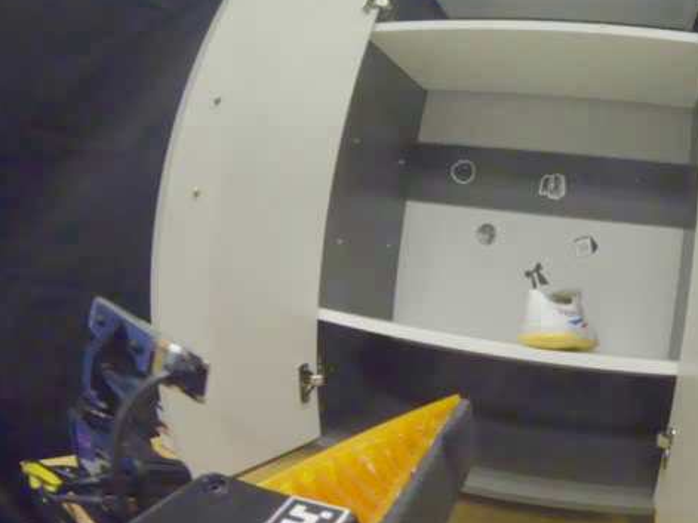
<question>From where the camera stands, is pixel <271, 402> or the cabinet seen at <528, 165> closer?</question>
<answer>pixel <271, 402></answer>
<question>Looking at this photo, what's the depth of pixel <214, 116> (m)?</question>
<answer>0.431</answer>
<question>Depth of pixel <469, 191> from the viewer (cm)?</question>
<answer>78.1</answer>
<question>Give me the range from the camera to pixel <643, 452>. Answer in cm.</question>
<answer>52.9</answer>
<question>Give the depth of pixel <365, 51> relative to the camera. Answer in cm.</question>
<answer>62.4</answer>
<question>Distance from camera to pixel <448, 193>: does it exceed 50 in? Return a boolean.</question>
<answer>False</answer>
